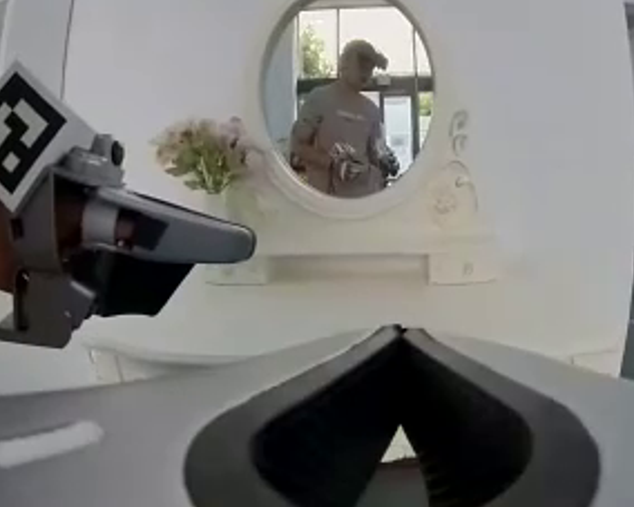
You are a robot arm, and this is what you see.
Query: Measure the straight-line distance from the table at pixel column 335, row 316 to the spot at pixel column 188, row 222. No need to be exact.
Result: 64 cm
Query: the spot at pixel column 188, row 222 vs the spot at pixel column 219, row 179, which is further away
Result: The spot at pixel column 219, row 179
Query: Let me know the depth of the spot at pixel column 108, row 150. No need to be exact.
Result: 23 cm
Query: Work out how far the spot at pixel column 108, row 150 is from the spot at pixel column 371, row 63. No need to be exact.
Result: 74 cm
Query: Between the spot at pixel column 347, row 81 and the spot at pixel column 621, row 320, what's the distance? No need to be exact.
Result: 114 cm
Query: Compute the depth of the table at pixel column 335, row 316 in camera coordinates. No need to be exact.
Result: 82 cm
